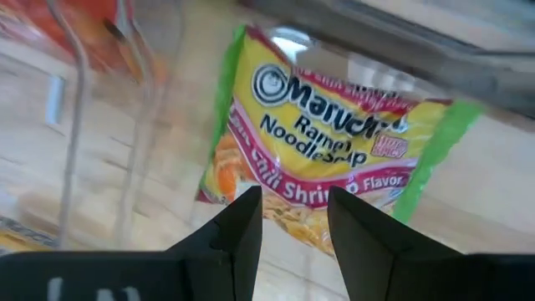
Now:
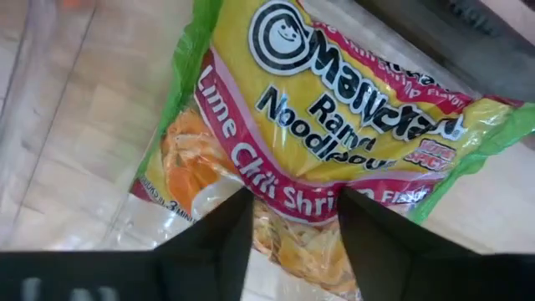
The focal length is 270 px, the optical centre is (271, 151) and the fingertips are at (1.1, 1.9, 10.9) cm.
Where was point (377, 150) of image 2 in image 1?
[355, 151]
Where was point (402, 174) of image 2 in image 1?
[374, 165]
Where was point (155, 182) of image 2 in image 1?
[210, 183]
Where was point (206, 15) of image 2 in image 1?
[229, 77]
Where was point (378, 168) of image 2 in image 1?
[356, 164]
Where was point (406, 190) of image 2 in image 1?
[380, 176]
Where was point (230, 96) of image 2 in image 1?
[244, 122]
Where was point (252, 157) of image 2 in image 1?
[262, 161]
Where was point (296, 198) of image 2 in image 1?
[296, 190]
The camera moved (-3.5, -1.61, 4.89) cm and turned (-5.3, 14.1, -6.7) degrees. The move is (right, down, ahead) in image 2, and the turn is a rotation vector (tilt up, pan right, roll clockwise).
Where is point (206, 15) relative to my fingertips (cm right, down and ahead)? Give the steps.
Same point in image 1: (229, 77)
Lens distortion: small
Without the rotation = (229, 77) rotated by (5.3, -14.1, 6.7) degrees = (166, 34)
Parallax in x = 166 - 206 = -40 px
Pixels from centre = 166 - 271 = -105 px
Depth = (focal length * move right - pixels from centre * move ahead) / parallax = (270 * (-3.5) - (-105) * 4.89) / (-40) = (-945 - (-513.45)) / (-40) = -431.55 / (-40) = 10.8 cm
Right of the camera = (x - centre x) * depth / focal length = (206 - 271) * 10.8 / 270 = -2.6 cm
Down from the camera = (y - centre y) * depth / focal length = (15 - 151) * 10.8 / 270 = -5.4 cm
From the fingertips = (right, down, depth) - fingertips = (-2.6, -5.4, 10.8) - (1.1, 1.9, 10.9) = (-3.7, -7.3, -0.1) cm
Between the fingers? no
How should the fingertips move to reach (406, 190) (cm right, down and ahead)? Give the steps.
Same point in image 1: (380, 176)
Lens distortion: small
Without the rotation = (380, 176) rotated by (5.3, -14.1, 6.7) degrees = (306, 158)
Parallax in x = 306 - 406 = -100 px
Pixels from centre = 306 - 271 = 35 px
Depth = (focal length * move right - pixels from centre * move ahead) / parallax = (270 * (-3.5) - 35 * 4.89) / (-100) = (-945 - 171.15) / (-100) = -1116.15 / (-100) = 11.2 cm
Right of the camera = (x - centre x) * depth / focal length = (406 - 271) * 11.2 / 270 = 5.6 cm
Down from the camera = (y - centre y) * depth / focal length = (190 - 151) * 11.2 / 270 = 1.6 cm
From the fingertips = (right, down, depth) - fingertips = (5.6, 1.6, 11.2) - (1.1, 1.9, 10.9) = (4.5, -0.3, 0.3) cm
Between the fingers? maybe
